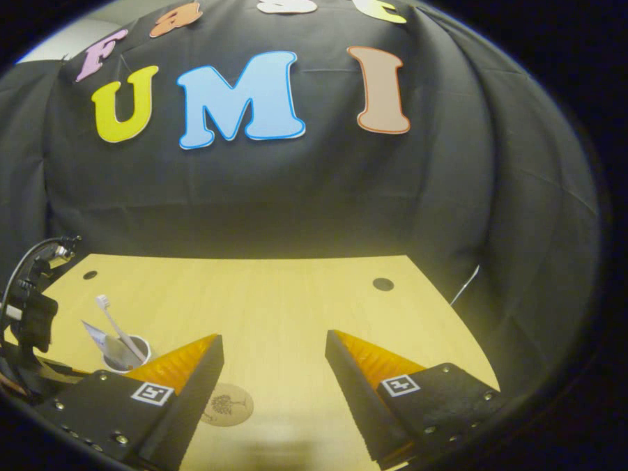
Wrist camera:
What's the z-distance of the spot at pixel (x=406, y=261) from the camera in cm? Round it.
63 centimeters
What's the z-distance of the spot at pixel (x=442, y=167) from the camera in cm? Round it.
51 centimeters
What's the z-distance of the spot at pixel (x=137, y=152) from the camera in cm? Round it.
47 centimeters
